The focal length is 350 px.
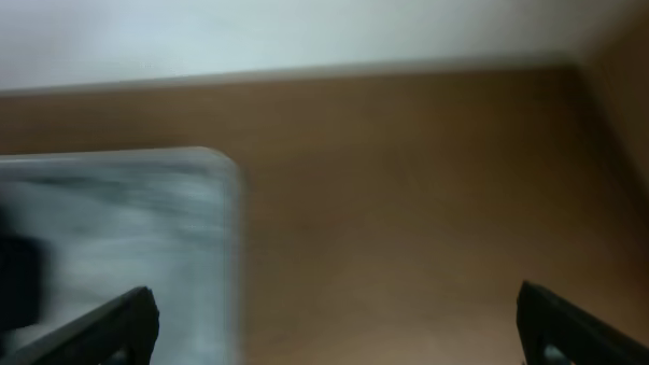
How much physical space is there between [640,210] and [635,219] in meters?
0.022

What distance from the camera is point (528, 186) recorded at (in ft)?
1.801

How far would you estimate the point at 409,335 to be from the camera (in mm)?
441

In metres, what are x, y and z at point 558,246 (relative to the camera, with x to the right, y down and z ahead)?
(0.345, 0.094, 0.513)

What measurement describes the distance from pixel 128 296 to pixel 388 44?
1.843ft

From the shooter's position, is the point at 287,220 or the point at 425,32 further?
the point at 425,32

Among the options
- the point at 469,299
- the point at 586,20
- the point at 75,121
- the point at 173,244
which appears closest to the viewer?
the point at 173,244

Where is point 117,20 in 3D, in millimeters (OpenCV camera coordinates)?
(-261, -204, 434)

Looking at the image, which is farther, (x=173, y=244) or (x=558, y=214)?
(x=558, y=214)

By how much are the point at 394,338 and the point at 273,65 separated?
438 millimetres

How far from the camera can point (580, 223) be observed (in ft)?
1.749

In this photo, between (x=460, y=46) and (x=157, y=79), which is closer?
(x=157, y=79)

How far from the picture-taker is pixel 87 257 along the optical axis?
321 mm

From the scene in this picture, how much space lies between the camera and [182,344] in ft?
0.949

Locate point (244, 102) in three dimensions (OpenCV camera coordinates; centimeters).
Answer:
(-12.6, -12.6, 55.1)

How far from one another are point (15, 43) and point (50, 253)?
1.007 ft

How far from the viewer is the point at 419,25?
0.536 m

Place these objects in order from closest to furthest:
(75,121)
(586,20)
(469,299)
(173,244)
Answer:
(173,244) < (469,299) < (75,121) < (586,20)

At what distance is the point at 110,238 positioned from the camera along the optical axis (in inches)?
12.67

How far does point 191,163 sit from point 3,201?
0.536 ft

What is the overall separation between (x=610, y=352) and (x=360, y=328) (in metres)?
0.403

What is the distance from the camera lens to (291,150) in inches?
20.72

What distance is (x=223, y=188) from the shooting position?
1.124 feet
